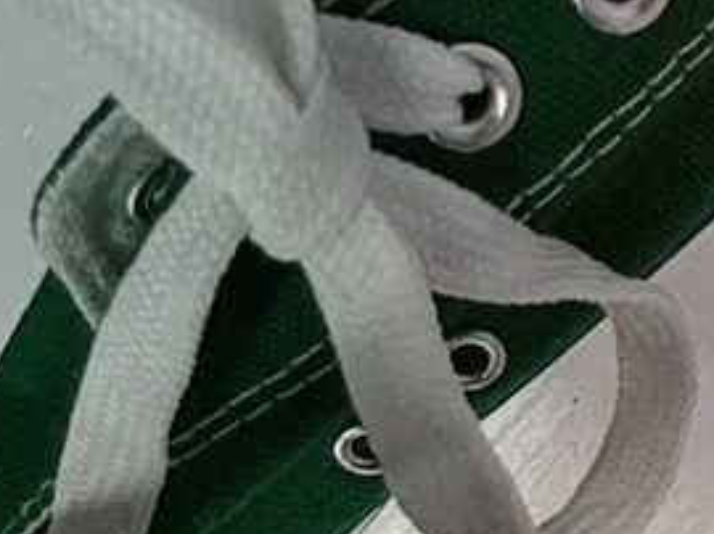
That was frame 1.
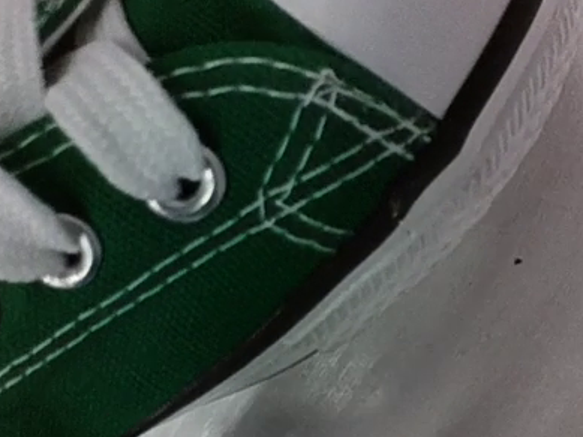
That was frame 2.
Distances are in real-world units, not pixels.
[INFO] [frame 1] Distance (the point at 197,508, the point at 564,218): 52 mm.
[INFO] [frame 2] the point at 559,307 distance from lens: 86 mm.
